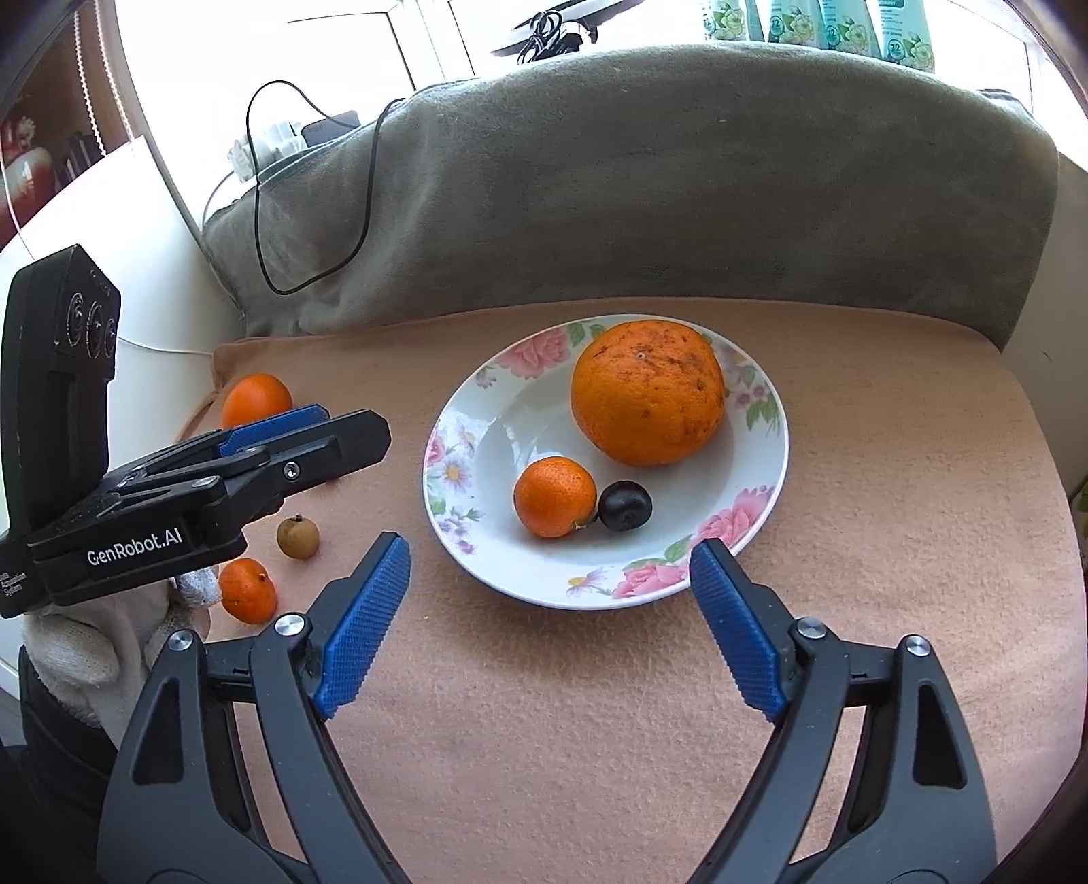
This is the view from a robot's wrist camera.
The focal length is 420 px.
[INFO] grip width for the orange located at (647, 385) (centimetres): 7.2
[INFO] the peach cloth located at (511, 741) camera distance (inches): 5.3
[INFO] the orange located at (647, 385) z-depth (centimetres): 17.2
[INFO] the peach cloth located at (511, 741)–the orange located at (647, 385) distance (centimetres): 16.0
